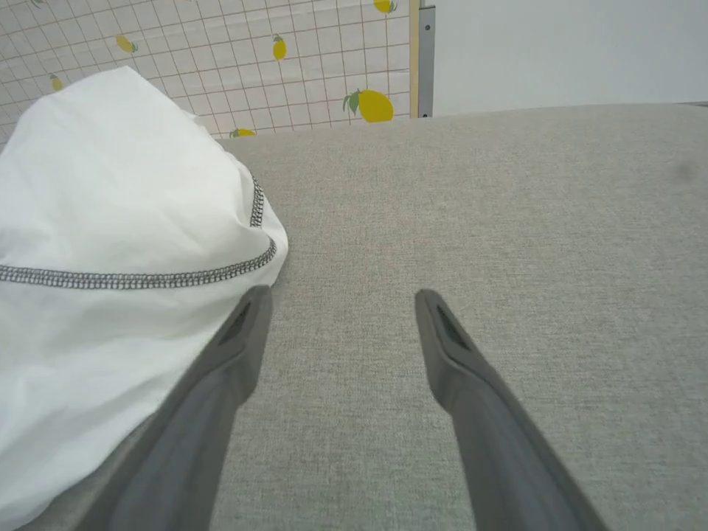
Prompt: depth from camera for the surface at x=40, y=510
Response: 13.7cm

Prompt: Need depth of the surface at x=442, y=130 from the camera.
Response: 37.4cm

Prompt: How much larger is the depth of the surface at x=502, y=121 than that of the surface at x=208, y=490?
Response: 31.6cm

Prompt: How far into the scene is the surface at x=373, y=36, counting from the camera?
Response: 76.6cm

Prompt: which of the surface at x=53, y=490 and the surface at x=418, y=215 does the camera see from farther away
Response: the surface at x=418, y=215

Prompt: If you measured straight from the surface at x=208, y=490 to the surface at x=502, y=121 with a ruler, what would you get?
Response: 41.1cm

